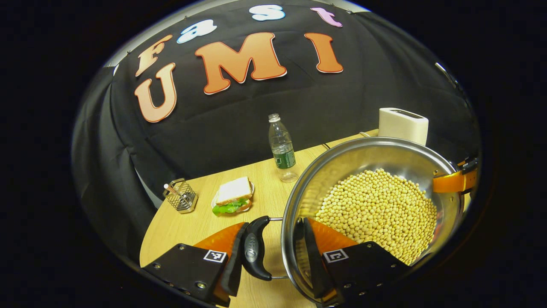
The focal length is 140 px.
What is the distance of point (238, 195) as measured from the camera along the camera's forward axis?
344 millimetres

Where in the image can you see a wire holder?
[181, 196]

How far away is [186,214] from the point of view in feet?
1.18

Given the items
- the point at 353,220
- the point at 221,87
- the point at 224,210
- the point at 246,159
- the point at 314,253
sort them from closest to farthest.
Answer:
the point at 314,253 < the point at 353,220 < the point at 224,210 < the point at 221,87 < the point at 246,159

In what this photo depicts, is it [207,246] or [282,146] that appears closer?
[207,246]

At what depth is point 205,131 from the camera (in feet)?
1.88

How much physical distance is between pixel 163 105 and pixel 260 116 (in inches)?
19.20

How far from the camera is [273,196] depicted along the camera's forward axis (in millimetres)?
376

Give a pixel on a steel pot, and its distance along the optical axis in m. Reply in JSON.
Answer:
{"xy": [371, 145], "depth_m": 0.173}

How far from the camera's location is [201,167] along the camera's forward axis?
2.206 feet

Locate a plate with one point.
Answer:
(213, 201)

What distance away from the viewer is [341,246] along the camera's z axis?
67 mm

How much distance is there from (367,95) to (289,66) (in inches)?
15.92

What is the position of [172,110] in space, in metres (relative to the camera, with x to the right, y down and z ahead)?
(-0.471, -0.245, 0.482)

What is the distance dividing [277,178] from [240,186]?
0.14 metres

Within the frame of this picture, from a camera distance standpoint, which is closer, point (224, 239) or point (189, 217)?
point (224, 239)

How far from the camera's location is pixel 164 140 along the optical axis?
0.54m

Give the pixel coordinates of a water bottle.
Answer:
[280,147]

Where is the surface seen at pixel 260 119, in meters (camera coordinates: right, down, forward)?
(-0.056, -0.181, 0.585)

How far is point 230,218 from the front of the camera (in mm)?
323

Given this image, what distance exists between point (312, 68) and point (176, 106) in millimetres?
648
